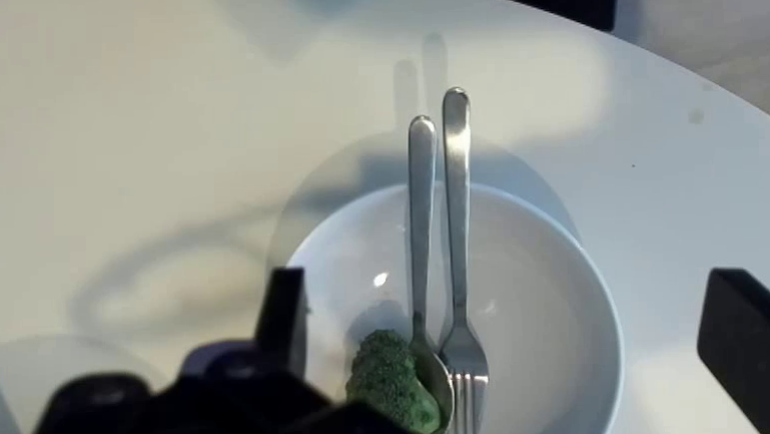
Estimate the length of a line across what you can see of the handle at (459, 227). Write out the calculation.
Physical span ≈ 13.1 cm
Opposite edges: (455, 87), (463, 321)
Span in pixels = √((463 − 455)² + (321 − 87)²) = 234 px
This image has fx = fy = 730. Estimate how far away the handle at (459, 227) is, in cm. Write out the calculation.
Distance = focal length × physical span ÷ span in pixels = 730 × 13.1 ÷ 234 = 40.9 cm
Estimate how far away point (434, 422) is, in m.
0.404
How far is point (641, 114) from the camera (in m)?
0.406
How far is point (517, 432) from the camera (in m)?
0.413
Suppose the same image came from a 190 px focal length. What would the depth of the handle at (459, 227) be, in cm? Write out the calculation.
Distance = focal length × physical span ÷ span in pixels = 190 × 13.1 ÷ 234 = 10.6 cm
